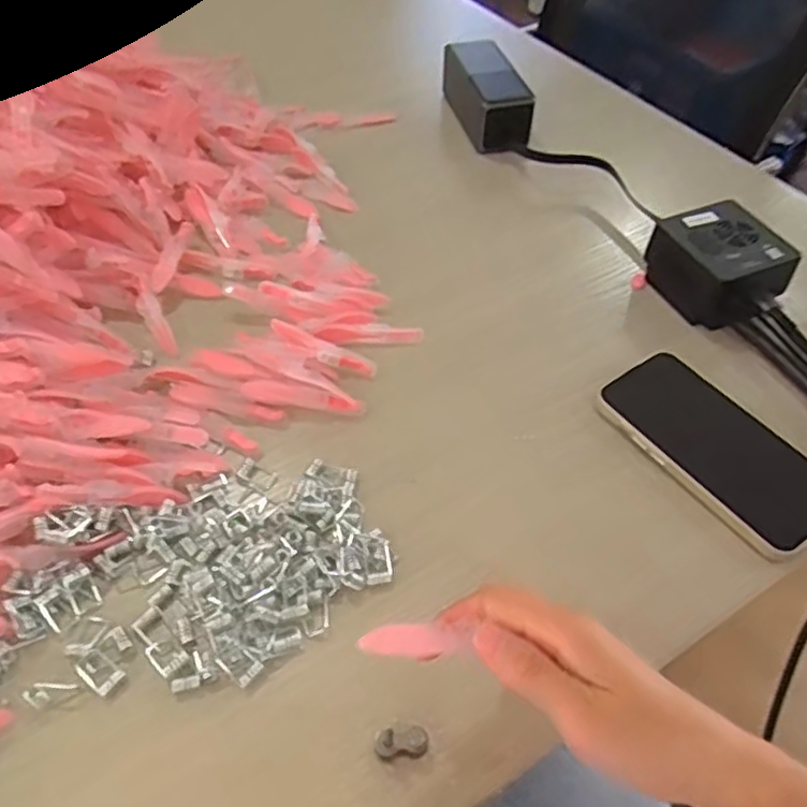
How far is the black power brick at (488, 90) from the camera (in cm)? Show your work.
Endpoints: (452, 43), (516, 150)
True size ≈ 12.1 cm
Size in pixels = sqrt((516 - 452)^2 + (150 - 43)^2) = 125 px
Focal length ≈ 690 px
Depth = focal length * true size / size in pixels = 690 * 12.1 / 125 = 66.8 cm
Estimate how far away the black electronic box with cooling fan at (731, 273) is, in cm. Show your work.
Endpoints: (658, 220), (762, 301)
True size ≈ 9.7 cm
Size in pixels = sqrt((762 - 658)^2 + (301 - 220)^2) = 132 px
Depth = focal length * true size / size in pixels = 690 * 9.7 / 132 = 50.7 cm
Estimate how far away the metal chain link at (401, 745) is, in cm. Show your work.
Endpoints: (374, 745), (429, 739)
True size ≈ 2.6 cm
Size in pixels = sqrt((429 - 374)^2 + (745 - 739)^2) = 55 px
Depth = focal length * true size / size in pixels = 690 * 2.6 / 55 = 32.6 cm
